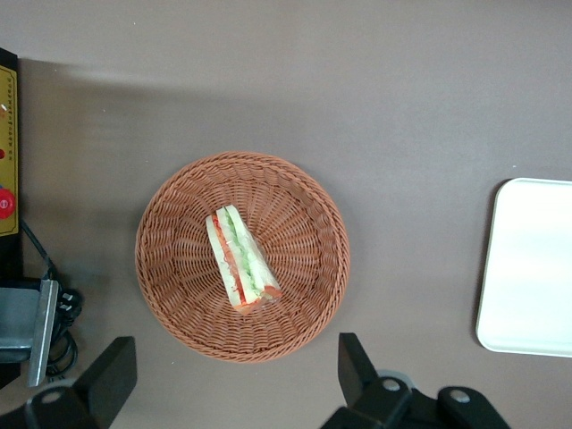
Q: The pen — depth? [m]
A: no pen in view
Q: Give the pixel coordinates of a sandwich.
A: (241, 262)
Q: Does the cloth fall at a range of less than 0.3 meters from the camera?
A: no cloth in view
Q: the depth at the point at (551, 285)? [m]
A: 0.519
